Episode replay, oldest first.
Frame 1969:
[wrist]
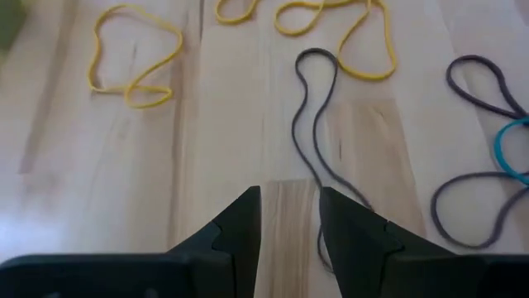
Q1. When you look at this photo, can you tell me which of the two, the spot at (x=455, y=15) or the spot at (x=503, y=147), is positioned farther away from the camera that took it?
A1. the spot at (x=455, y=15)

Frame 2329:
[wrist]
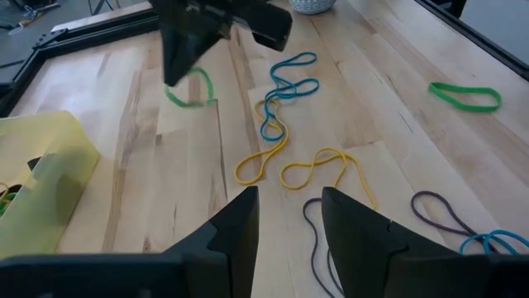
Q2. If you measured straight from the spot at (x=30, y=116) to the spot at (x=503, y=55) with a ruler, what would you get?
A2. approx. 0.589 metres

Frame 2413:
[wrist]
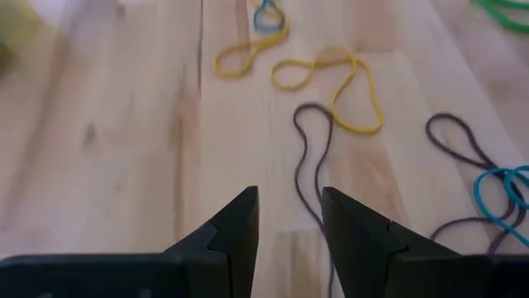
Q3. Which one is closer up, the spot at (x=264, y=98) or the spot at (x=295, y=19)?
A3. the spot at (x=264, y=98)

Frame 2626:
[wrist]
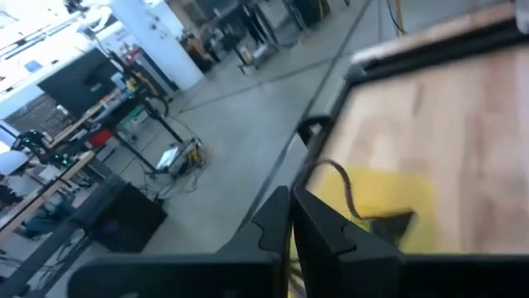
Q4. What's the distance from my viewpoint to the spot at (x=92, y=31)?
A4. approx. 4.417 metres

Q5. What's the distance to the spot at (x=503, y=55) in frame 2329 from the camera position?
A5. approx. 0.338 metres

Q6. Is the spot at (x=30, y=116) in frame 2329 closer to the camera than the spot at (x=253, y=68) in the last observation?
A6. yes

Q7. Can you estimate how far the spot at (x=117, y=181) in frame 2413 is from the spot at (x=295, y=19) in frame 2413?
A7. approx. 0.207 metres

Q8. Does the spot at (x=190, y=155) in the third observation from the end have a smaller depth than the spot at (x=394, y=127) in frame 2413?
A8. no

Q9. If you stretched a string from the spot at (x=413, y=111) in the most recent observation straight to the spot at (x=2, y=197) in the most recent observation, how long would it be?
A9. approx. 3.122 metres

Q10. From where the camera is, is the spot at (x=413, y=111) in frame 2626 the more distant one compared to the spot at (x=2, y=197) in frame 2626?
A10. no

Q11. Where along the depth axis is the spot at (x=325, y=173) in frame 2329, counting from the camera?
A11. approx. 0.275 metres

